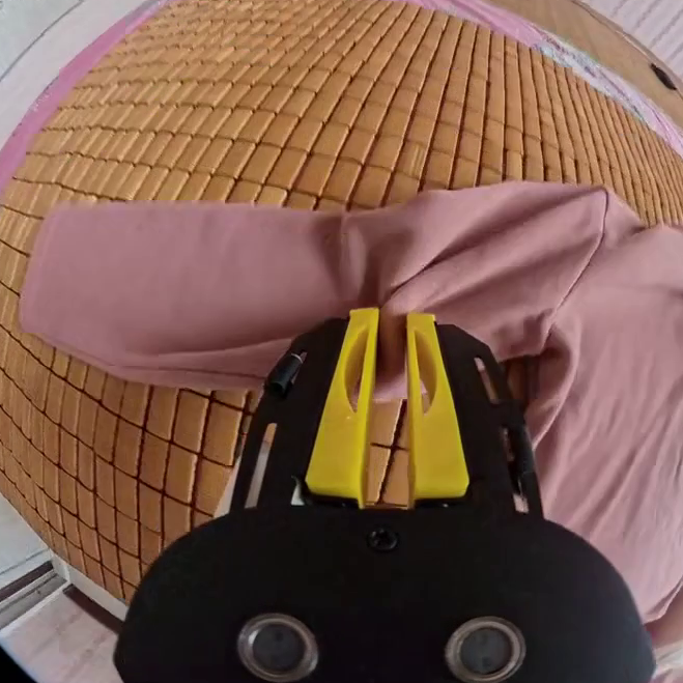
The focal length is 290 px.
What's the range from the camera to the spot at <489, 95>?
The distance from the camera to the spot at <489, 95> is 9.3 in.
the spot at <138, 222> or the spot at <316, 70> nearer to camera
In this photo, of the spot at <138, 222> and the spot at <316, 70>, the one closer to the camera is the spot at <138, 222>.
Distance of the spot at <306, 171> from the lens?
The distance from the camera to the spot at <306, 171> is 8.5 in.
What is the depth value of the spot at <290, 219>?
The depth of the spot at <290, 219> is 7.4 in.
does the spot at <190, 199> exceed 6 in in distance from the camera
Yes.
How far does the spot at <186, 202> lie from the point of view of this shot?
From the viewpoint of this photo, the spot at <186, 202> is 7.7 in away.
